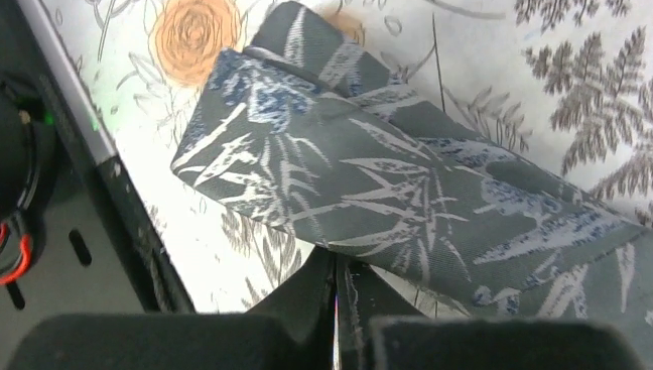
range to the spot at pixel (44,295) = 18.3 cm
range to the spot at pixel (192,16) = 17.1 cm
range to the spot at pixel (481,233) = 12.0 cm
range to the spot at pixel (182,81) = 17.2 cm
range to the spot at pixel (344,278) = 10.0 cm
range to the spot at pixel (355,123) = 11.8 cm
